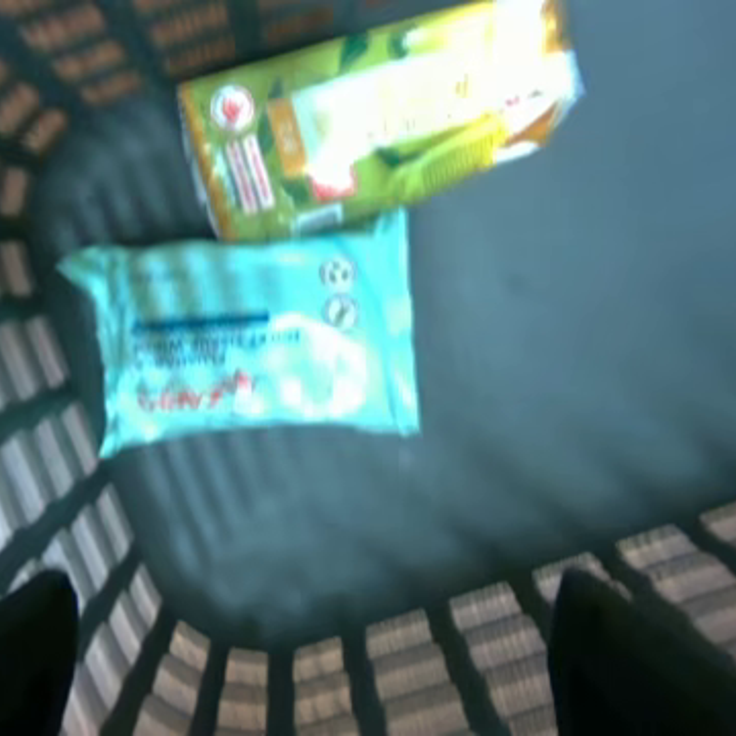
Q: Say someone nudges the teal packet seen at (256, 334) straight away from the middle of the picture. Would it slide left or right?
A: left
Q: Which of the image's two halves, left or right, should you print if you want the teal packet seen at (256, 334) in the print?
A: left
